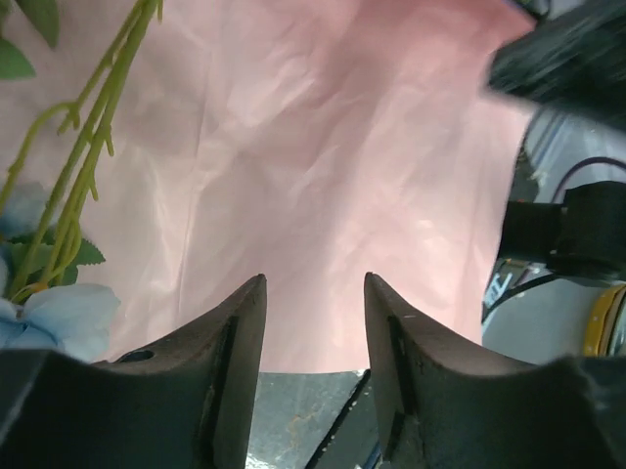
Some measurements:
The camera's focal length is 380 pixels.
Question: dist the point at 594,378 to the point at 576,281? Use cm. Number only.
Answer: 38.2

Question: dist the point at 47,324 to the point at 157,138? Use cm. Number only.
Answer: 11.9

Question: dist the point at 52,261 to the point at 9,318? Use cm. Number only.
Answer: 4.4

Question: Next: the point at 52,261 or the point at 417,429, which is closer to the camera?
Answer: point at 417,429

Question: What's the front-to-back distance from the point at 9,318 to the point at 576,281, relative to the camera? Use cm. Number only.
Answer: 22.0

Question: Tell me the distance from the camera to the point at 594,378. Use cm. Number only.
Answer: 3.2

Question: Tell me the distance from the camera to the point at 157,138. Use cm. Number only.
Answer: 21.5

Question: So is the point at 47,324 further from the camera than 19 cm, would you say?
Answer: no

